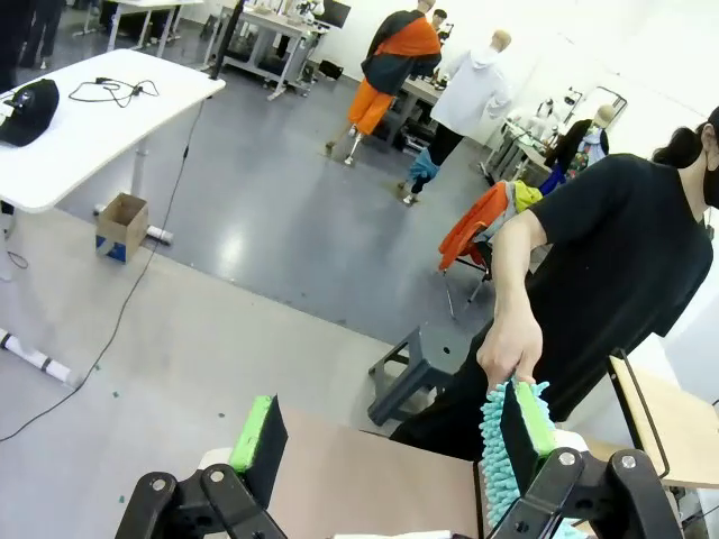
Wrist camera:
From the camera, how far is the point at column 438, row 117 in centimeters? The camera is 298 centimetres from the point at column 438, row 117.
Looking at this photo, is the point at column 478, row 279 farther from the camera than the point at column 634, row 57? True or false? False
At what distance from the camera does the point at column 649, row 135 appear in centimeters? The point at column 649, row 135 sits about 319 centimetres away.
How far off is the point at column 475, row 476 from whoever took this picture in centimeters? Roughly 68 centimetres.
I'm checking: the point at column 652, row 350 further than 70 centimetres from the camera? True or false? True
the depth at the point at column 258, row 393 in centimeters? Maybe 160 centimetres.
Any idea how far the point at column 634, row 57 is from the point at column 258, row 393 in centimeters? Estimated: 553 centimetres.
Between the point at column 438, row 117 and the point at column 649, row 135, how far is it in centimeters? They're about 231 centimetres apart.
